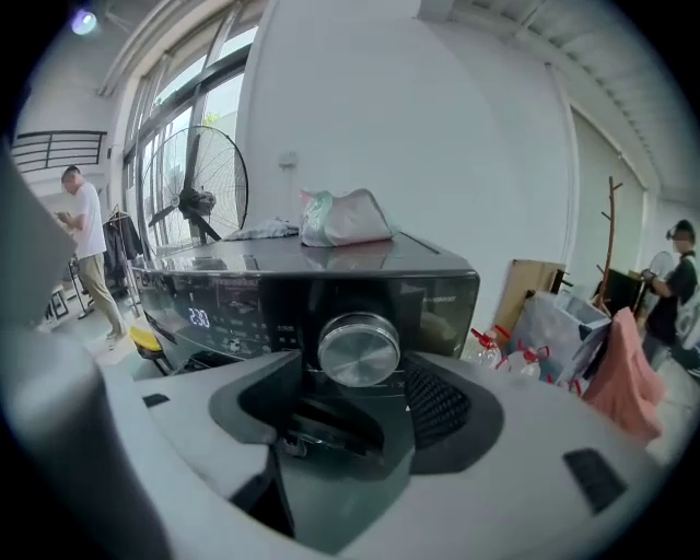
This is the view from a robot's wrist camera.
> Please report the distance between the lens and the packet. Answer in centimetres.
23.7 cm
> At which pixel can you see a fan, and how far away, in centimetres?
column 201, row 201, 74.5 cm
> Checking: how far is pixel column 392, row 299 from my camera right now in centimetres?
10.5 cm
